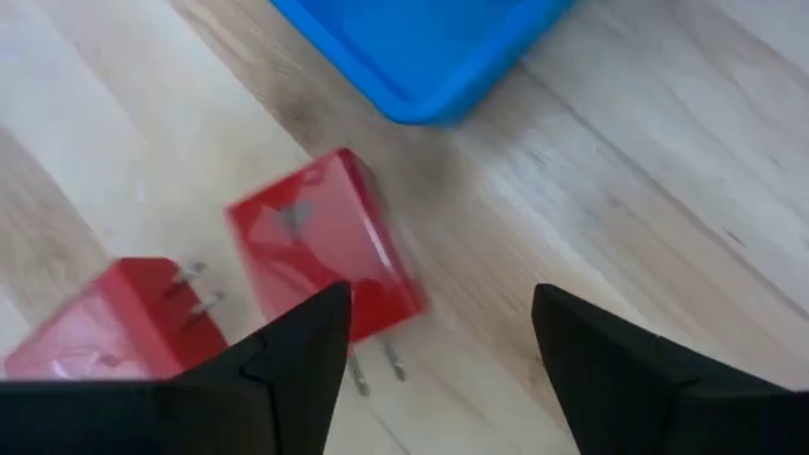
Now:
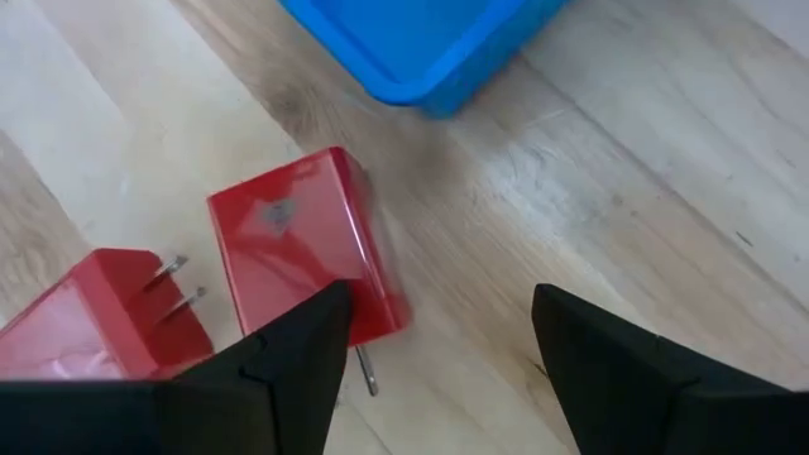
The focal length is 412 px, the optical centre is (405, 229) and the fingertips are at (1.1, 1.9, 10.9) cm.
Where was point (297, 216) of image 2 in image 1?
[313, 224]
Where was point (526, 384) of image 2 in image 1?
[530, 380]
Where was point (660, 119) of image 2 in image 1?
[653, 124]
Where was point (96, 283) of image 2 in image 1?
[120, 291]
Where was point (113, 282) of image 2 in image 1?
[135, 290]
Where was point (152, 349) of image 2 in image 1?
[174, 352]
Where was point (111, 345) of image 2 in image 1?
[136, 349]
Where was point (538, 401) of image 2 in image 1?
[542, 396]
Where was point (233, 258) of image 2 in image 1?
[254, 266]
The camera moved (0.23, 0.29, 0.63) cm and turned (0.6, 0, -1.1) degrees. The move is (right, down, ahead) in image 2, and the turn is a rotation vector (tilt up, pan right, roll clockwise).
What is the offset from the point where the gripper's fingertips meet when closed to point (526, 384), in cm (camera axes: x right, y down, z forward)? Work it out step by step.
Same point in image 1: (530, 380)
Lens distortion: small
Corrected for the turn = (530, 380) rotated by (-0.6, 0, 1.1) degrees = (528, 387)
Shift in y = 387 − 384 = 3 px, too small to triangulate
Estimated depth ≈ 12.2 cm
Right of the camera = (x − centre x) × depth ÷ focal length = (526 − 405) × 12.2 ÷ 412 = 3.6 cm
Down from the camera = (y − centre y) × depth ÷ focal length = (384 − 229) × 12.2 ÷ 412 = 4.6 cm
From the fingertips = (right, down, depth) − fingertips = (3.6, 4.6, 12.2) − (1.1, 1.9, 10.9) = (2.5, 2.7, 1.3) cm
Between the fingers? no
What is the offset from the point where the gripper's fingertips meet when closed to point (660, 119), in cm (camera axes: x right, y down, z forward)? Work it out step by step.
Same point in image 1: (653, 124)
Lens distortion: small
Corrected for the turn = (653, 124) rotated by (-0.6, 0, 1.1) degrees = (654, 133)
Shift in y = 133 − 119 = 14 px
Pixels from centre = 133 − 229 = -96 px
Depth = (focal length × move down − pixels from centre × move ahead) ÷ shift = (412 × 0.29 − (-96) × 0.63) ÷ 14 = (119.48 − (-60.48)) ÷ 14 = 179.96 ÷ 14 = 12.9 cm
Right of the camera = (x − centre x) × depth ÷ focal length = (660 − 405) × 12.9 ÷ 412 = 8.0 cm
Down from the camera = (y − centre y) × depth ÷ focal length = (119 − 229) × 12.9 ÷ 412 = -3.4 cm
From the fingertips = (right, down, depth) − fingertips = (8.0, -3.4, 12.9) − (1.1, 1.9, 10.9) = (6.9, -5.3, 2.0) cm
Between the fingers? no
